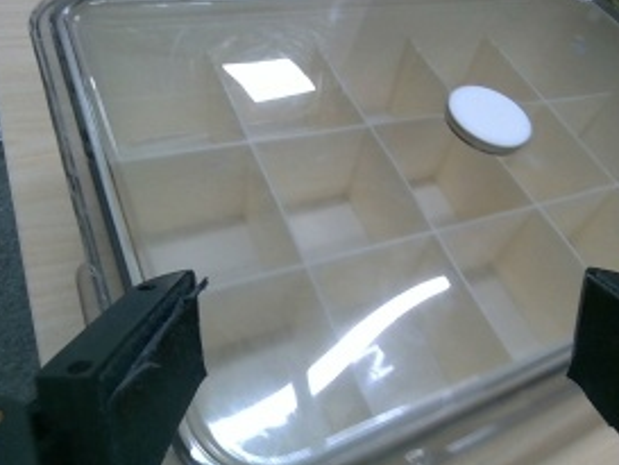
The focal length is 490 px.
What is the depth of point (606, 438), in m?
0.221
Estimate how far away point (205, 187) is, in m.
0.214
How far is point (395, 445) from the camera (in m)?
0.119
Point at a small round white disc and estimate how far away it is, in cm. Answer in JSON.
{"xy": [488, 121], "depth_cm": 18.9}
